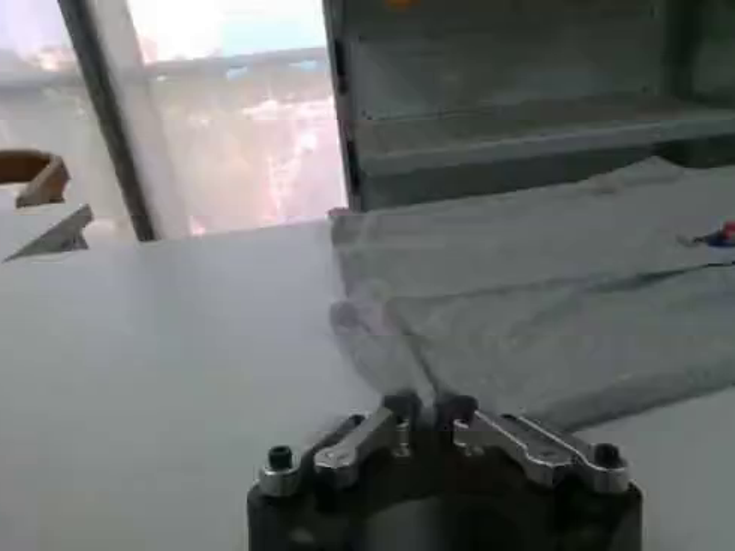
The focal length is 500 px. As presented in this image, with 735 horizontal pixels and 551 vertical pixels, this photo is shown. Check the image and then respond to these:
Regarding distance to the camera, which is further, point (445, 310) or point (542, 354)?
point (445, 310)

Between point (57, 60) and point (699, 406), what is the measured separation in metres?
1.777

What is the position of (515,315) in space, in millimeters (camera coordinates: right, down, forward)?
(90, 24, 295)

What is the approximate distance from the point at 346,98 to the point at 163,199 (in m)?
0.721

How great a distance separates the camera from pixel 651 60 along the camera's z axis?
131.6cm

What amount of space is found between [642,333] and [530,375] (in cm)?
7.6

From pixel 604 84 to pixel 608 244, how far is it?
3.894 ft

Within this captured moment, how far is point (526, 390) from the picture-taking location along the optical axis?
0.776ft

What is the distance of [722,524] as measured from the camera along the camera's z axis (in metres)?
0.161

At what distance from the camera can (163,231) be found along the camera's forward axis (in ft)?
5.514

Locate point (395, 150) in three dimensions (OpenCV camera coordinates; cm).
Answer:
(6.2, -26.2, 104.0)

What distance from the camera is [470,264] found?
370mm

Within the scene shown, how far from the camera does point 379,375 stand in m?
0.261

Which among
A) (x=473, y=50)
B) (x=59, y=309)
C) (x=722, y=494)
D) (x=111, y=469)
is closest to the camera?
(x=722, y=494)

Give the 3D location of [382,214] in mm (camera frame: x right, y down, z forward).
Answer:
(15, -58, 478)

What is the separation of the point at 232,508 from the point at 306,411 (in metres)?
0.058

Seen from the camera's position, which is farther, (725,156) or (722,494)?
(725,156)

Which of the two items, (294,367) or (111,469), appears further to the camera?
(294,367)

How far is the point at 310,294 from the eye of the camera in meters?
0.355

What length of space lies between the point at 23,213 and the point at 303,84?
1.003 m

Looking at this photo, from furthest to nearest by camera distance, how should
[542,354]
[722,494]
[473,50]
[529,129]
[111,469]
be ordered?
[473,50]
[529,129]
[542,354]
[111,469]
[722,494]

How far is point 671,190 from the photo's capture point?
465 mm

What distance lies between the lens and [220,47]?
4.754ft
